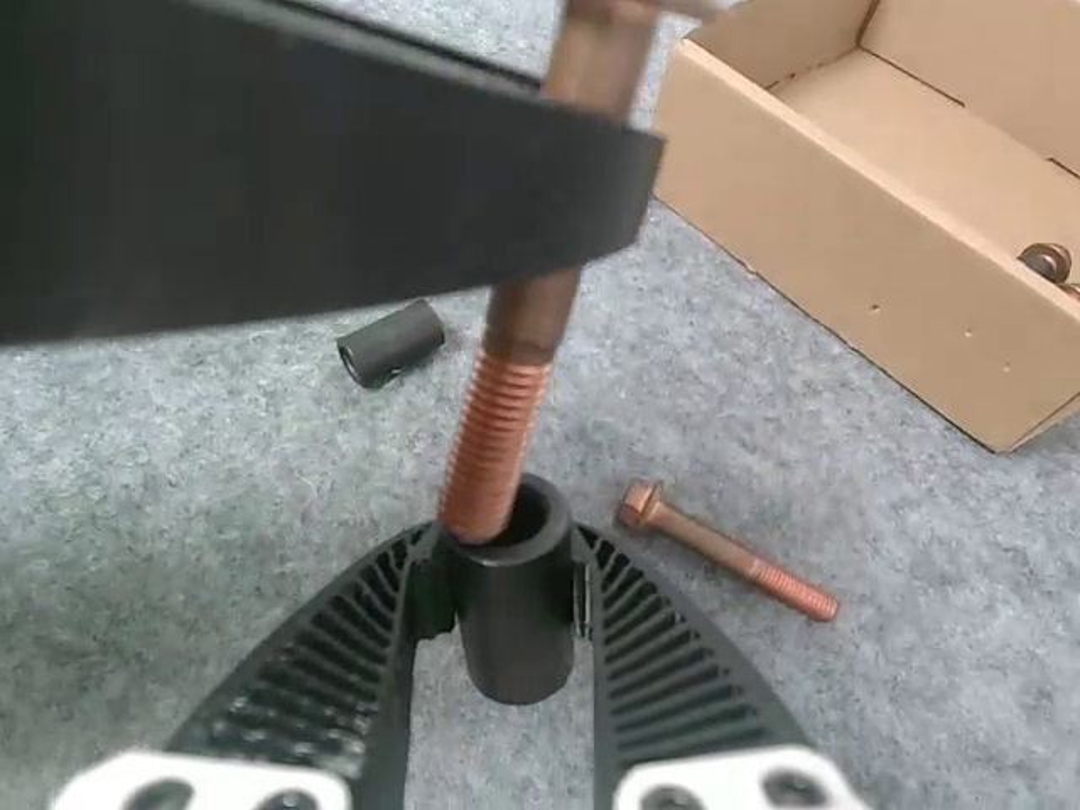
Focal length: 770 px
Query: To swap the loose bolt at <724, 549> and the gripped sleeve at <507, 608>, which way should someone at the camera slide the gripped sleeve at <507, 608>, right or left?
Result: Right
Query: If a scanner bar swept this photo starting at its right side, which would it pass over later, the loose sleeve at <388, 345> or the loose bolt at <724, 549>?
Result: The loose sleeve
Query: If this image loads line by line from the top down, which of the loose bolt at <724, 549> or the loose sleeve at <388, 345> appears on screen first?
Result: The loose sleeve
